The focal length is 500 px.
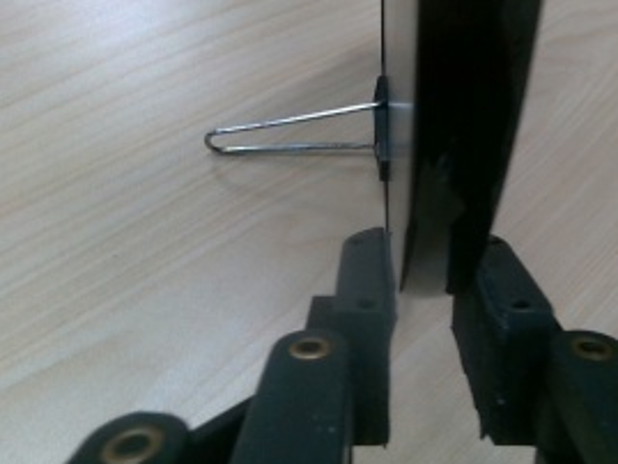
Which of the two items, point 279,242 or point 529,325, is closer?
point 529,325

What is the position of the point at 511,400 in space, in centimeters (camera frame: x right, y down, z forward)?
(3.2, 2.7, 7.5)

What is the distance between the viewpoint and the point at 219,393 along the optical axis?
0.169 meters

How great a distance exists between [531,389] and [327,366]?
1.30 inches

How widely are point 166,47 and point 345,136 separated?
94mm

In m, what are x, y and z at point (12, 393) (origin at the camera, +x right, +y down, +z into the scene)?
(-0.091, 0.050, 0.166)

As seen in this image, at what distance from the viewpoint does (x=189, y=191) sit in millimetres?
206

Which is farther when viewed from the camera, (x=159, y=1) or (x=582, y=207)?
(x=159, y=1)

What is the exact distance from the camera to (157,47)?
9.51 inches

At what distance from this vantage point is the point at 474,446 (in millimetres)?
165

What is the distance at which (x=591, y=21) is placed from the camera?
0.285 m

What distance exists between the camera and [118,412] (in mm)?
165

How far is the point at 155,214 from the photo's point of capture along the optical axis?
200mm

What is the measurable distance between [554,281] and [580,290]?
0.037ft

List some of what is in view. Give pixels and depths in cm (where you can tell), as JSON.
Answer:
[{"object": "wire stand", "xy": [288, 129]}, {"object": "dark lacquered plate", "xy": [467, 102], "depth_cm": 5.4}, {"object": "wooden counter", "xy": [58, 228], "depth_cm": 19.4}]

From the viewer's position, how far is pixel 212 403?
0.550ft

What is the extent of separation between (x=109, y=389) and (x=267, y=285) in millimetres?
61

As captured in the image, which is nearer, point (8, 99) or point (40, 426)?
point (40, 426)
